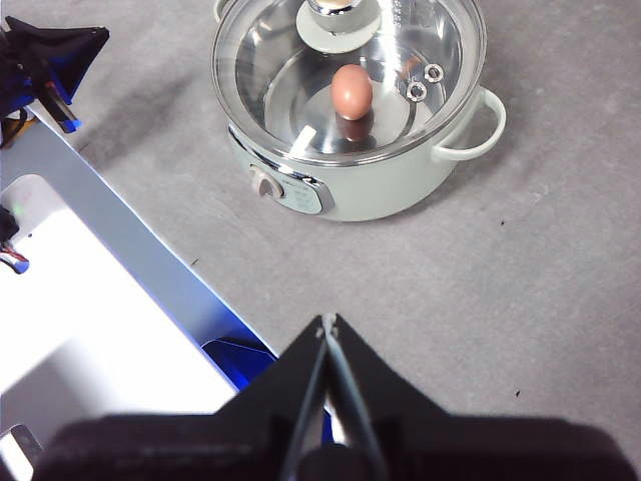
Prompt: What's the depth of the pot @ (x=381, y=184) in this frame?
Response: The distance between the camera and the pot @ (x=381, y=184) comes out to 15.4 inches.

Prompt: Pick the farther one: the lid @ (x=441, y=60) or the surface at (x=240, y=195).
Response: Of the lid @ (x=441, y=60) and the surface at (x=240, y=195), the more distant from the viewpoint is the surface at (x=240, y=195).

Prompt: Tell me the distance from the viewpoint to the reddish-brown egg @ (x=351, y=90).
Response: The camera is separated from the reddish-brown egg @ (x=351, y=90) by 17.2 inches.

